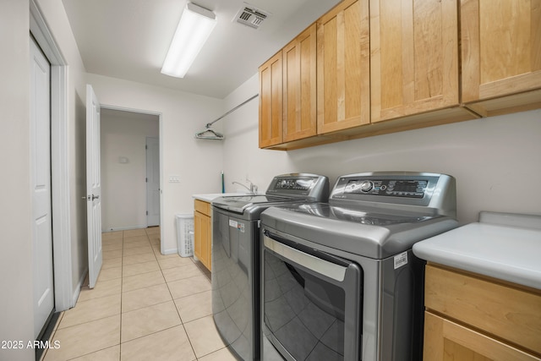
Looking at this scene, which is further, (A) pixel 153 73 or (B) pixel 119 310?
(A) pixel 153 73

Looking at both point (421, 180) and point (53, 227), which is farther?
point (53, 227)

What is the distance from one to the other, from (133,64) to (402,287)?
11.0 feet

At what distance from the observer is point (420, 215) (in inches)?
40.2

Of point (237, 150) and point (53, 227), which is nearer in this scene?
point (53, 227)

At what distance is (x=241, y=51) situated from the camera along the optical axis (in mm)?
2400

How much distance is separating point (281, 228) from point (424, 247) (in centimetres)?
55

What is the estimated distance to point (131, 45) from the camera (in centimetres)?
231

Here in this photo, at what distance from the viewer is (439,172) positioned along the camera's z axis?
1195 millimetres

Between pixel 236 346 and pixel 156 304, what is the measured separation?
1.01 meters

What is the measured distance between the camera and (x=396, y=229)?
74 cm

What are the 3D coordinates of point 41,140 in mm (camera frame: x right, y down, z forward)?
(-1762, -306, 1713)

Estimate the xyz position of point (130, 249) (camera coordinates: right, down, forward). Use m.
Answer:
(-2.22, 1.10, 3.53)

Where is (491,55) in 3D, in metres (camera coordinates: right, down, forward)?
(0.81, -0.46, 0.81)

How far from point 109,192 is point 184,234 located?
278 centimetres

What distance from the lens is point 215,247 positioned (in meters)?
1.69

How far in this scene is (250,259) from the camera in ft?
4.18

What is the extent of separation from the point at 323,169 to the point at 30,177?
1.83 m

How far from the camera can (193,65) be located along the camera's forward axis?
2.71 meters

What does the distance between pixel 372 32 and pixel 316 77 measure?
424 millimetres

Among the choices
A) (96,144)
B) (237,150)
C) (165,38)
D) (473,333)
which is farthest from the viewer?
(237,150)

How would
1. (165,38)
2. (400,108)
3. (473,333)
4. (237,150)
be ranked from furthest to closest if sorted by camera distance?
(237,150), (165,38), (400,108), (473,333)

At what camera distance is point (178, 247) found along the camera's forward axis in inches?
131
